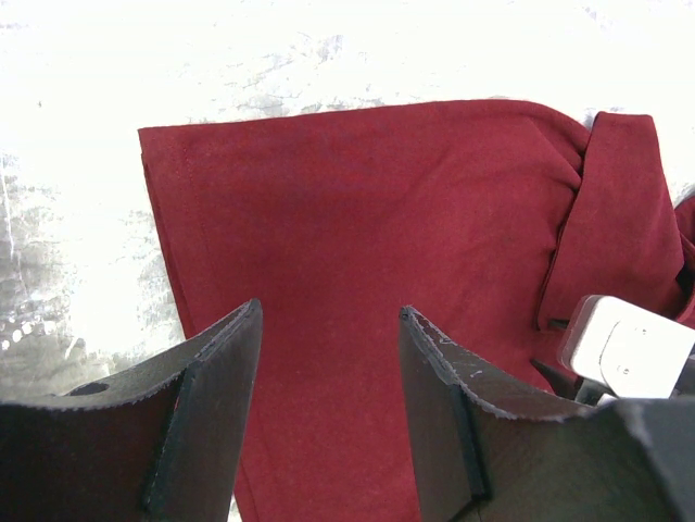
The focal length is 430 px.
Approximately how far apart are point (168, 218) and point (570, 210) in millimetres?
306

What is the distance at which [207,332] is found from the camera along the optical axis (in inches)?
4.45

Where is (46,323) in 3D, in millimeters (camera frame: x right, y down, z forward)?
(-159, 32, 223)

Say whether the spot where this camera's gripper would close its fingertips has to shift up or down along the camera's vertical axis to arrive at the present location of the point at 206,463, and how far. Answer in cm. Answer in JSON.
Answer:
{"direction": "down", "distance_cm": 2.7}

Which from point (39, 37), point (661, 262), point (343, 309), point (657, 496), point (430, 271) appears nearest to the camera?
point (657, 496)

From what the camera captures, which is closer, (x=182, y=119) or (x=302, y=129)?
(x=182, y=119)

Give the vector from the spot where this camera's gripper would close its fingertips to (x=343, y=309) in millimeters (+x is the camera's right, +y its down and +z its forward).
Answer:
(4, 13, 139)

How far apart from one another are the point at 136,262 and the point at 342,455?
0.195m

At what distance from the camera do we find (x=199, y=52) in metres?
0.228

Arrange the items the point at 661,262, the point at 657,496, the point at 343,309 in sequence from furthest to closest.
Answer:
the point at 661,262
the point at 343,309
the point at 657,496

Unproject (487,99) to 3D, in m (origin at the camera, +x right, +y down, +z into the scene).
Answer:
(0.101, -0.117, 0.302)

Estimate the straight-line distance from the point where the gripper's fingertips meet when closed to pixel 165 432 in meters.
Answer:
0.081

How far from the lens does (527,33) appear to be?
306mm

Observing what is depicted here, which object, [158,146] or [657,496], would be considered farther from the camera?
[158,146]

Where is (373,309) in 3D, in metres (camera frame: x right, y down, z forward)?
(0.019, 0.032, 0.297)

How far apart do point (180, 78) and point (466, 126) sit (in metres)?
0.187

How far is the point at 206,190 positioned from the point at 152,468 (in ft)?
0.635

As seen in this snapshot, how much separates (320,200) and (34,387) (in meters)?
0.190

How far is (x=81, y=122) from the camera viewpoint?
213mm

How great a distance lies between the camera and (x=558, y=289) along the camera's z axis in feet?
1.168

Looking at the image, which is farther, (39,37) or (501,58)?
(501,58)

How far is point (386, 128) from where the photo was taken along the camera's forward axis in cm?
27.5

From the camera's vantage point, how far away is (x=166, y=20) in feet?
0.720

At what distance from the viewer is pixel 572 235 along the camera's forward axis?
35.0cm

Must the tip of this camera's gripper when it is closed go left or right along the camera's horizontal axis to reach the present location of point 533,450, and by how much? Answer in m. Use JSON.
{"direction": "right", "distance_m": 0.027}

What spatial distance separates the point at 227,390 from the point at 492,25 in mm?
303

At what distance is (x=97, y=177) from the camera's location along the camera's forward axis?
220 mm
